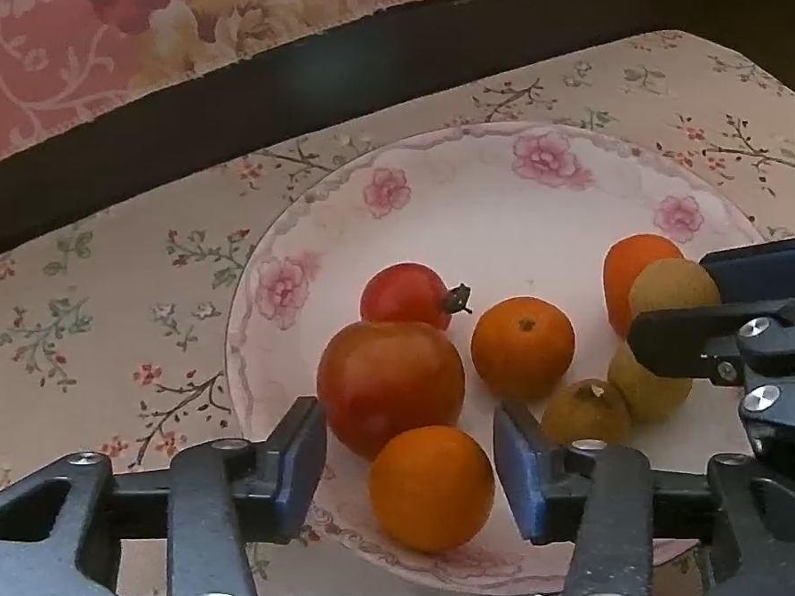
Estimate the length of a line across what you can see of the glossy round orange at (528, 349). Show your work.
True span ~ 3.2 cm
Edges: (471, 341), (572, 356)
Span in the image = sqrt((572 - 471)**2 + (356 - 341)**2) = 102 px
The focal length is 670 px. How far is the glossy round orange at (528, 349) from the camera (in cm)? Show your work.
Distance from the camera = focal length * true span / span in the image = 670 * 3.2 / 102 = 21.0 cm
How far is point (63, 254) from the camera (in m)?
0.278
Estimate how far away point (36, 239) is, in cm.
28.2
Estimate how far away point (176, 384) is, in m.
0.228
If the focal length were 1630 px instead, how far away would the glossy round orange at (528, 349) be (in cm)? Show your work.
Distance from the camera = focal length * true span / span in the image = 1630 * 3.2 / 102 = 51.1 cm
